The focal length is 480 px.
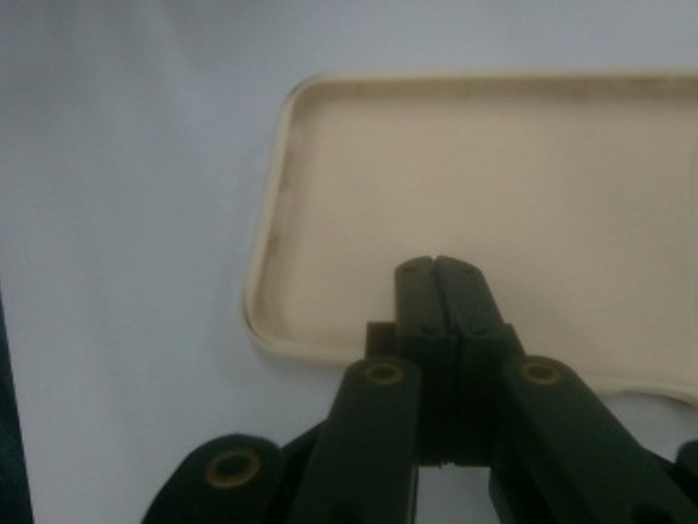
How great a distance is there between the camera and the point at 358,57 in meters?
0.148

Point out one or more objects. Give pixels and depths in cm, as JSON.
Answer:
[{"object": "smooth beige phone case", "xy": [537, 206], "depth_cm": 12.1}]

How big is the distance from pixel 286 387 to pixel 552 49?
12.1cm

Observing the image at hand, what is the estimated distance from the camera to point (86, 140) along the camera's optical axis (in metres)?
0.165

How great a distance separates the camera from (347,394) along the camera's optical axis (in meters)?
0.065

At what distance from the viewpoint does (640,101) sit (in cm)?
12.1

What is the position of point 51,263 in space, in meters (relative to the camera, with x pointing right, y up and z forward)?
(-0.091, 0.000, 0.154)

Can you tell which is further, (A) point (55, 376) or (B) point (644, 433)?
(A) point (55, 376)

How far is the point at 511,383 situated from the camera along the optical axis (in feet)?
0.214

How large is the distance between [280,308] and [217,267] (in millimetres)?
24

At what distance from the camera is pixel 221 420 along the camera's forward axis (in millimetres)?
127

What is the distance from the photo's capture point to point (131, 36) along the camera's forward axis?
17.3cm

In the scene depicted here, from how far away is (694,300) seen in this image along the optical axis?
10.5cm

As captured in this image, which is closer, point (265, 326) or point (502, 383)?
point (502, 383)

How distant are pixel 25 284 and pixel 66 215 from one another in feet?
0.080

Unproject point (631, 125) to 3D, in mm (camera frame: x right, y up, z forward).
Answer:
(76, 37, 120)

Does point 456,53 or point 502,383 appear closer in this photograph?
point 502,383

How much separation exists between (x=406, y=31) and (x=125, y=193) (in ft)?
0.333
